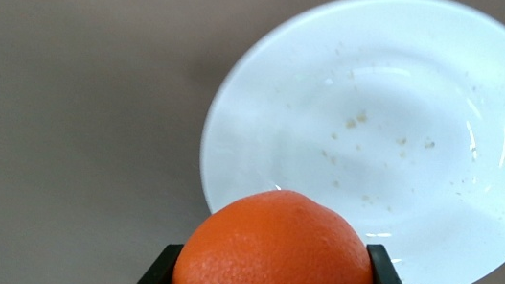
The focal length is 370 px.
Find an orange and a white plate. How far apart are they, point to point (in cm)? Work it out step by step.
Orange: pixel (273, 269), depth ≈ 11.6 cm
White plate: pixel (401, 108), depth ≈ 24.7 cm
Difference across the image ≈ 9.3 cm
Depth difference = 24.7 − 11.6 = 13.1 cm
Total distance = √(difference across the image² + depth difference²) = √(9.3² + 13.1²) = 16.1 cm
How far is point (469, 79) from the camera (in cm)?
23.0
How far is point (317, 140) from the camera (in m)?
0.26
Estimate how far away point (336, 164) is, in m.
0.27
